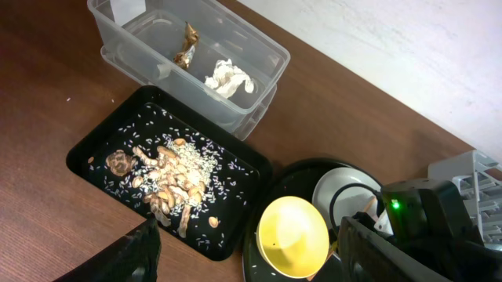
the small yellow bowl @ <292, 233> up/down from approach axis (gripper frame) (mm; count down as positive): +260
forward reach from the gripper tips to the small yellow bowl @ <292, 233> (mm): 250
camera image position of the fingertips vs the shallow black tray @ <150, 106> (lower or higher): lower
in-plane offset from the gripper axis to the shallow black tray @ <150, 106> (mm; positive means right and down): [-182, +72]
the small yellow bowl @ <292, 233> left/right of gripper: right
